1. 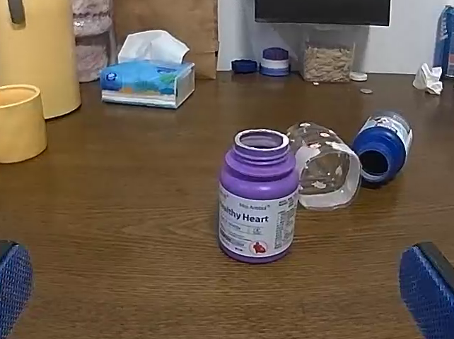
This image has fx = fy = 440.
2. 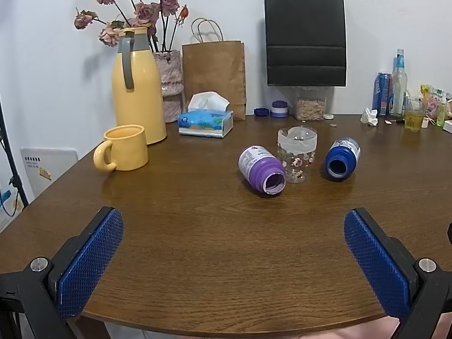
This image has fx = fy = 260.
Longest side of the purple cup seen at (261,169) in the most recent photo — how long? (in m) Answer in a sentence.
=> Taking its longest dimension, the purple cup seen at (261,169) in the most recent photo measures about 0.100 m.
